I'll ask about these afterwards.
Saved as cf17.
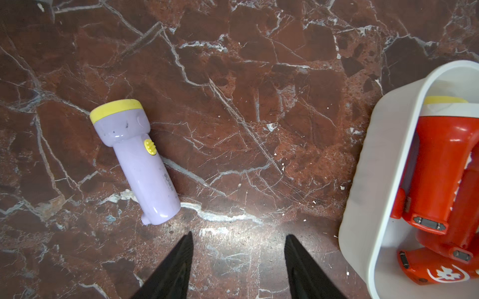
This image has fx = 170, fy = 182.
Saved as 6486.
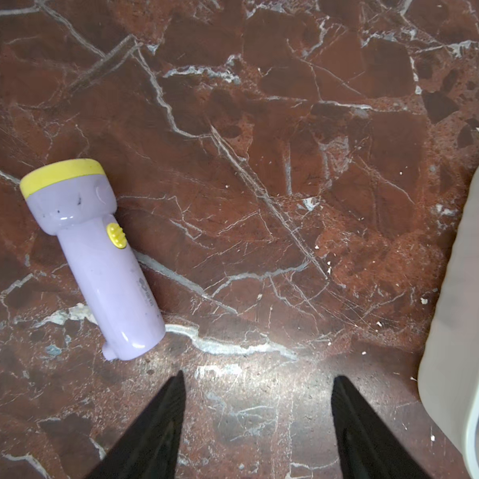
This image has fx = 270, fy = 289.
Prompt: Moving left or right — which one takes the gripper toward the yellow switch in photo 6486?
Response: left

